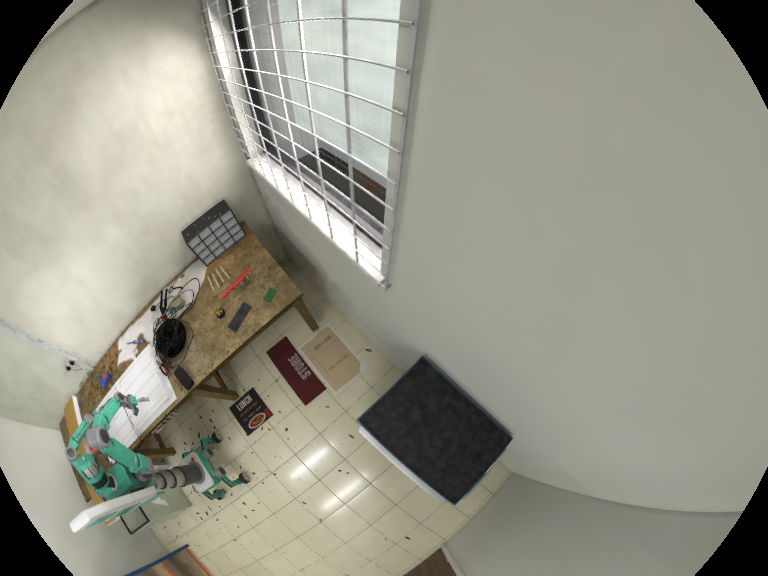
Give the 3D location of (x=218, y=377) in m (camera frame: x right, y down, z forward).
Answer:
(-1.467, 0.793, 1.836)

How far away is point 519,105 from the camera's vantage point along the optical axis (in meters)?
0.252

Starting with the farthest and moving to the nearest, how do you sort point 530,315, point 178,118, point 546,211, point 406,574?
point 406,574 → point 178,118 → point 530,315 → point 546,211

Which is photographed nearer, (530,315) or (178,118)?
(530,315)

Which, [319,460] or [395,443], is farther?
[319,460]

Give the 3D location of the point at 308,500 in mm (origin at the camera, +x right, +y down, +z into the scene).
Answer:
(-638, 1795, 1563)

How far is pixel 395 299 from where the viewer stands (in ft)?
3.545

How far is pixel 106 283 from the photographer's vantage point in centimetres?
100.9

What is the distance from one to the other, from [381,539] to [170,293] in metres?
2.655

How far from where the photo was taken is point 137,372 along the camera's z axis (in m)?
1.175

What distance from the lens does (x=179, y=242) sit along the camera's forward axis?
1.413m

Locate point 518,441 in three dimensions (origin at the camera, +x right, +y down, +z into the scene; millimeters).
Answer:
(733, 837, 1081)

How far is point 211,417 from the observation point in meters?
1.798

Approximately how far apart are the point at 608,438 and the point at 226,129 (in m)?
2.328

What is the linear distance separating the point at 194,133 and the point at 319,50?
2.633m

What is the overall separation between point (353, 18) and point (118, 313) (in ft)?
7.579

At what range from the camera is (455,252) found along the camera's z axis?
58.6 cm

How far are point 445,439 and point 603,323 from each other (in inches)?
38.57

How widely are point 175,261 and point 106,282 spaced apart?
60.0cm

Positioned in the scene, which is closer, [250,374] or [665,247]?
[665,247]

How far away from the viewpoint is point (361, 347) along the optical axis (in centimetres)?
220.9

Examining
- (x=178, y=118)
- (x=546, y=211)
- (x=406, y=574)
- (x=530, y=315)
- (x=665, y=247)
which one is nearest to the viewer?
(x=665, y=247)

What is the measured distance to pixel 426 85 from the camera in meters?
0.329
